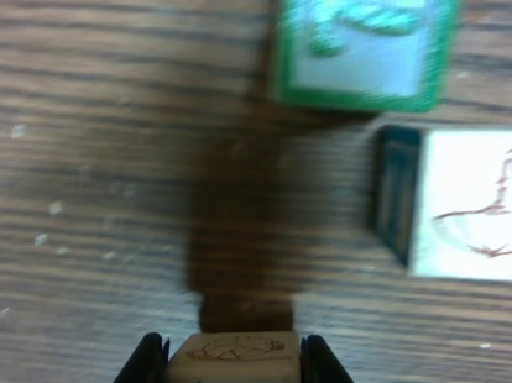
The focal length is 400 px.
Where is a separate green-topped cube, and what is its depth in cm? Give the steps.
Pixel: (364, 38)
Opposite edges: (277, 47), (447, 51)
Apparent size = √((447 - 277)² + (51 - 47)²) = 170 px
Physical size ≈ 3.0 cm
Depth = focal length · physical size / apparent size = 400 · 3.0 / 170 = 7.1 cm
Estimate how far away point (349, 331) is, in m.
0.116
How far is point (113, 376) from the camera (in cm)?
12.3
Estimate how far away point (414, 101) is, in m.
0.072
